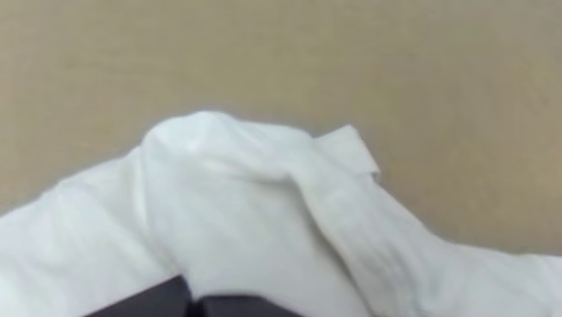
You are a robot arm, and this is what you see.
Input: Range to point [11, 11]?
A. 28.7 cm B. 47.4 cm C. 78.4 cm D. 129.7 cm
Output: A
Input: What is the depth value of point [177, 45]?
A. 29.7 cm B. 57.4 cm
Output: A
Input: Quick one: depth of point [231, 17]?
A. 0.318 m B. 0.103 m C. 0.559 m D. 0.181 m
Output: A
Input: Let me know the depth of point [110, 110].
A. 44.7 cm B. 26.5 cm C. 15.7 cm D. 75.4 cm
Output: B
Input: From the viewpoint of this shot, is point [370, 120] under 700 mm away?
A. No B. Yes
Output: B
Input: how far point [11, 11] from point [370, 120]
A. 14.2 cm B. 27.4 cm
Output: B
